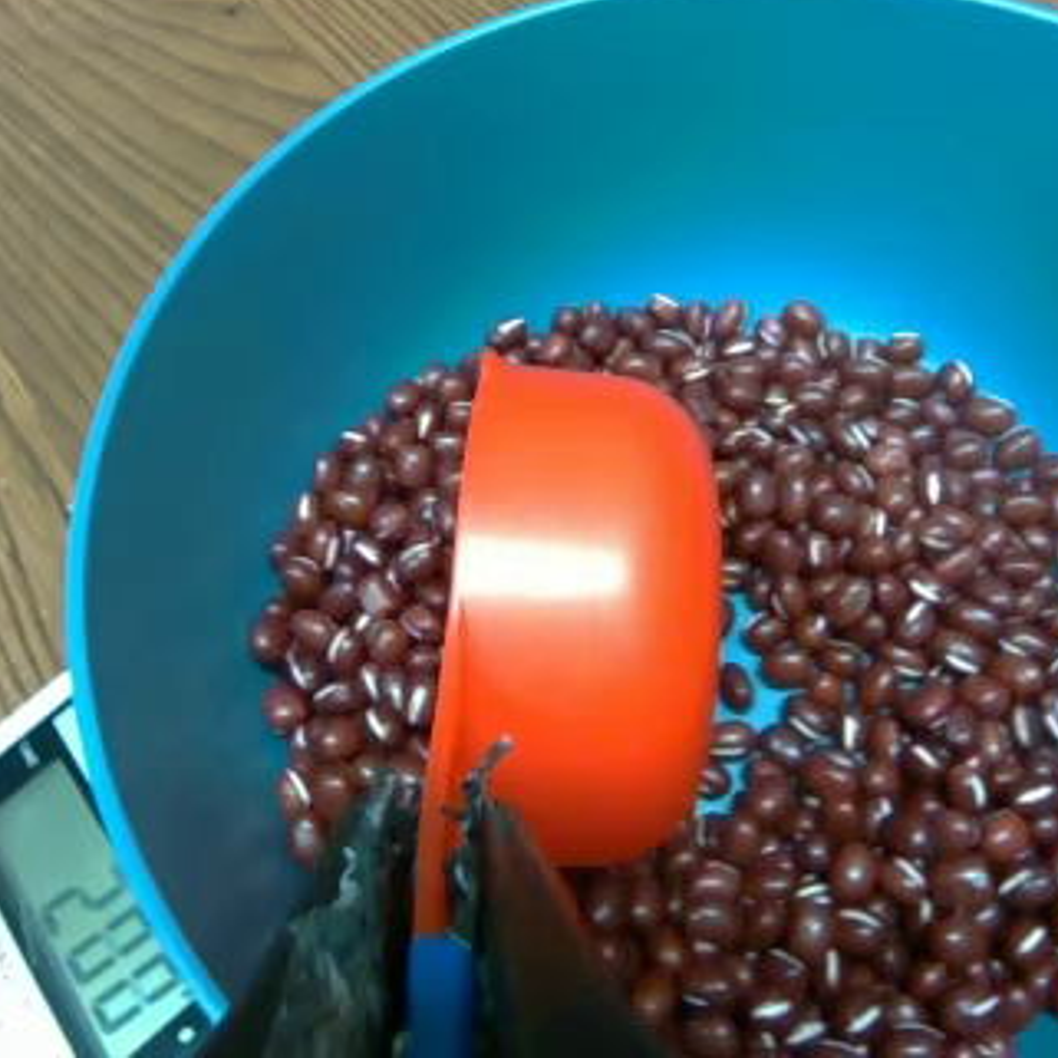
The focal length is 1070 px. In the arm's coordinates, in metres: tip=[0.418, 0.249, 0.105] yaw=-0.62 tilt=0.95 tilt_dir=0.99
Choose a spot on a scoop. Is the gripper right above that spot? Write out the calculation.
Scoop: pixel (585, 581)
Where the gripper would land: (505, 964)
Offset right in the picture ≈ 0.012 m
Offset up in the picture ≈ 0.027 m
Picture right, in the arm's axes = (cos(yaw), sin(yaw)) = (cos(-0.62), sin(-0.62)) = (0.814, -0.581)
Picture up, in the arm's axes = (-sin(yaw), cos(yaw)) = (0.581, 0.814)
Move = offset right · picture right + offset up · picture up = 0.012 · (0.814, -0.581) + 0.027 · (0.581, 0.814) = (0.025, 0.015) m
New position = tip + move = (0.418, 0.249) + (0.025, 0.015) = (0.443, 0.264) m
Length of the move = √(0.025² + 0.015²) = 0.029 m
Lined up (within 0.02 m)? 0.029 ≥ 0.02, so no
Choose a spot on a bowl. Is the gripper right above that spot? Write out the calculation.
Bowl: pixel (914, 153)
Where the gripper would land: (505, 964)
Offset right in the picture ≈ 0.070 m
Offset up in the picture ≈ 0.110 m
Picture right, in the arm's axes = (cos(yaw), sin(yaw)) = (cos(-0.62), sin(-0.62)) = (0.814, -0.581)
Picture up, in the arm's axes = (-sin(yaw), cos(yaw)) = (0.581, 0.814)
Move = offset right · picture right + offset up · picture up = 0.070 · (0.814, -0.581) + 0.110 · (0.581, 0.814) = (0.121, 0.049) m
New position = tip + move = (0.418, 0.249) + (0.121, 0.049) = (0.539, 0.298) m
Length of the move = √(0.121² + 0.049²) = 0.131 m
Lined up (within 0.02 m)? 0.131 ≥ 0.02, so no
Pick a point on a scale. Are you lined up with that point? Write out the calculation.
Scale: pixel (28, 947)
Where the gripper would land: (505, 964)
Offset right in the picture ≈ -0.082 m
Offset up in the picture ≈ 0.002 m
Picture right, in the arm's axes = (cos(yaw), sin(yaw)) = (cos(-0.62), sin(-0.62)) = (0.814, -0.581)
Picture up, in the arm's axes = (-sin(yaw), cos(yaw)) = (0.581, 0.814)
Move = offset right · picture right + offset up · picture up = -0.082 · (0.814, -0.581) + 0.002 · (0.581, 0.814) = (-0.066, 0.049) m
New position = tip + move = (0.418, 0.249) + (-0.066, 0.049) = (0.352, 0.298) m
Length of the move = √((-0.066)² + 0.049²) = 0.082 m
Lined up (within 0.02 m)? 0.082 ≥ 0.02, so no
